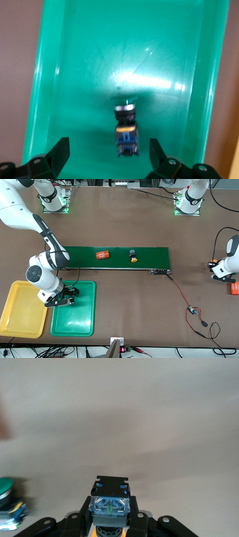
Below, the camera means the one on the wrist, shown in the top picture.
the surface at [165, 71] distance to camera: 21.2 cm
the surface at [124, 43] camera range: 21.9 cm
the green-capped button at [126, 128] depth value: 18.3 cm
true distance the surface at [200, 131] to the green-capped button at [126, 128]: 9.7 cm
range to the surface at [20, 164]: 24.5 cm
depth of the surface at [27, 136]: 21.5 cm
